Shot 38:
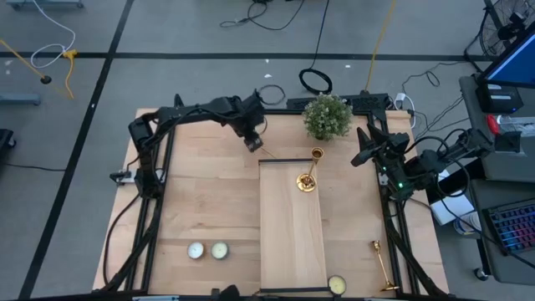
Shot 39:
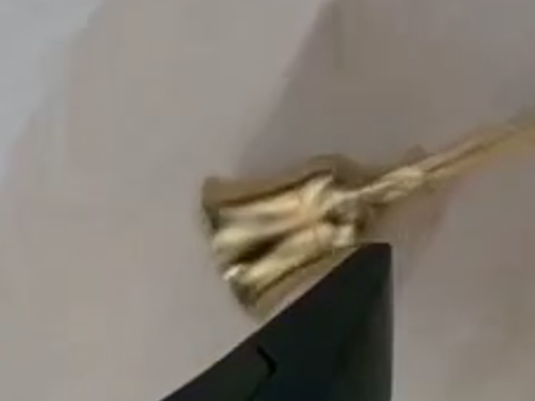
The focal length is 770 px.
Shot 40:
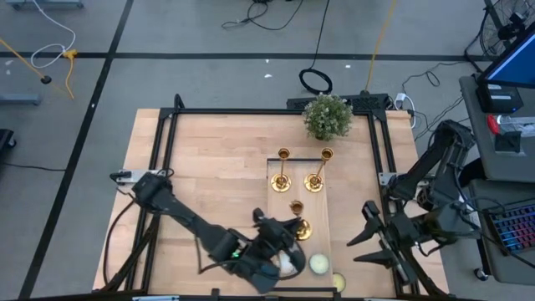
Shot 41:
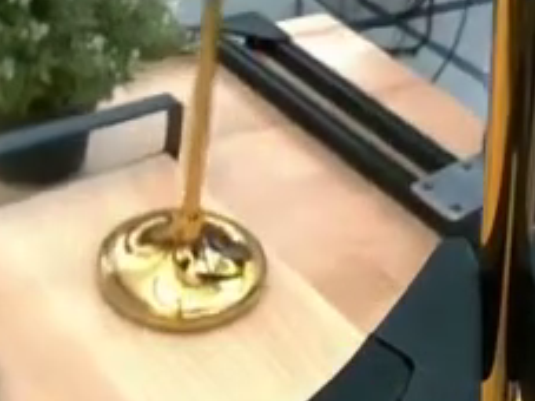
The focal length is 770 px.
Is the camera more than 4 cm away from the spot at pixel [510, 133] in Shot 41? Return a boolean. true
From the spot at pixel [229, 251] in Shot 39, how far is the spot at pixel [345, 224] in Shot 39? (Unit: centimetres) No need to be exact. 3
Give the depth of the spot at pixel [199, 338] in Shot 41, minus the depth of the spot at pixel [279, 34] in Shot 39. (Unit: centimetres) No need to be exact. 13
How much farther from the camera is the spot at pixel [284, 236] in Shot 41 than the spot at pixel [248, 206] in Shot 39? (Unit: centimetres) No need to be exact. 40
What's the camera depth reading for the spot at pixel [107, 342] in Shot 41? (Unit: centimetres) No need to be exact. 30
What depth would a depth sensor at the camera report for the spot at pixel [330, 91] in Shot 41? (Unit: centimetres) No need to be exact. 74
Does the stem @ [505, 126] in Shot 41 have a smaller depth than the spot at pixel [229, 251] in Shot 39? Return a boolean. true
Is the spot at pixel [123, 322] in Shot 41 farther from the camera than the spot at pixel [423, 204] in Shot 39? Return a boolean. true
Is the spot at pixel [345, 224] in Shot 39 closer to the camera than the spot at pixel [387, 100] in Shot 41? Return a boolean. true
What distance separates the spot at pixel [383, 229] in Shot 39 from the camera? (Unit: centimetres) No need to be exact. 18
